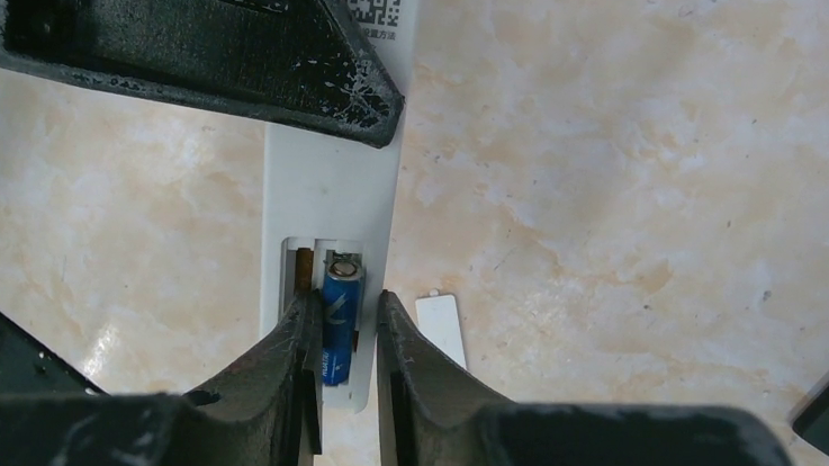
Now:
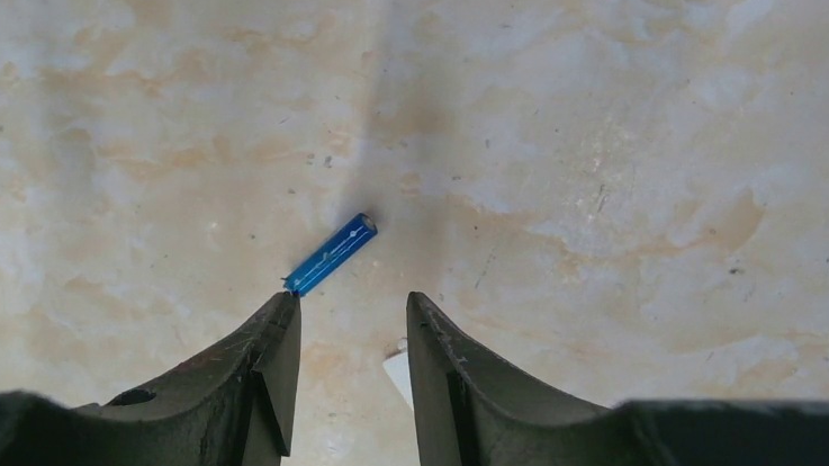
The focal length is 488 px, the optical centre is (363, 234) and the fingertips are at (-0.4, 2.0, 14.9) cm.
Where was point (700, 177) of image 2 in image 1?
[644, 243]
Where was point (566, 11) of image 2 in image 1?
[602, 127]
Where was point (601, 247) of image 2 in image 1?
[577, 267]
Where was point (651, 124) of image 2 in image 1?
[627, 204]
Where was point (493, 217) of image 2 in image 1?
[522, 227]
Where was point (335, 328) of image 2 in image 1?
[392, 268]
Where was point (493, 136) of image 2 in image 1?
[539, 179]
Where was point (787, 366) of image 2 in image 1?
[659, 378]
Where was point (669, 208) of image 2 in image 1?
[623, 256]
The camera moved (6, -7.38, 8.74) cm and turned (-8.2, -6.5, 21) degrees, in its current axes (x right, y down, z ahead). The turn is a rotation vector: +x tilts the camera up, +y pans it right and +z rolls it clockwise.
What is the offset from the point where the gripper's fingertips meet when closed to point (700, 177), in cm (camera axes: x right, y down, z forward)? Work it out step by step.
Match in image 1: (644, 243)
Lens distortion: small
With the camera's turn undone = (644, 243) rotated by (8.2, 6.5, -21) degrees = (699, 49)
Shift in y = 49 - 177 = -128 px
Pixels from centre = 49 - 234 = -185 px
Depth = (focal length * move down - pixels from centre * move ahead) / shift = (488 * (-7.38) - (-185) * 8.74) / (-128) = (-3601.44 - (-1616.9)) / (-128) = -1984.54 / (-128) = 15.5 cm
Right of the camera = (x - centre x) * depth / focal length = (700 - 363) * 15.5 / 488 = 10.7 cm
Down from the camera = (y - centre y) * depth / focal length = (177 - 234) * 15.5 / 488 = -1.8 cm
Offset = (right, down, depth) - fingertips = (10.7, -1.8, 15.5) - (-0.4, 2.0, 14.9) = (11.1, -3.8, 0.6) cm
If I closed now, would that point be between the fingertips? no
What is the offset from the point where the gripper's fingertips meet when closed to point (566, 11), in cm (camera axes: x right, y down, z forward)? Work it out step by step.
Match in image 1: (602, 127)
Lens distortion: small
With the camera's turn undone = (602, 127) rotated by (8.2, 6.5, -21) degrees = (614, -58)
Shift in y = -58 - 11 = -69 px
Pixels from centre = -58 - 234 = -292 px
Depth = (focal length * move down - pixels from centre * move ahead) / shift = (488 * (-7.38) - (-292) * 8.74) / (-69) = (-3601.44 - (-2552.08)) / (-69) = -1049.36 / (-69) = 15.2 cm
Right of the camera = (x - centre x) * depth / focal length = (566 - 363) * 15.2 / 488 = 6.3 cm
Down from the camera = (y - centre y) * depth / focal length = (11 - 234) * 15.2 / 488 = -6.9 cm
Offset = (right, down, depth) - fingertips = (6.3, -6.9, 15.2) - (-0.4, 2.0, 14.9) = (6.7, -8.9, 0.3) cm
If I closed now, would that point be between the fingertips? no
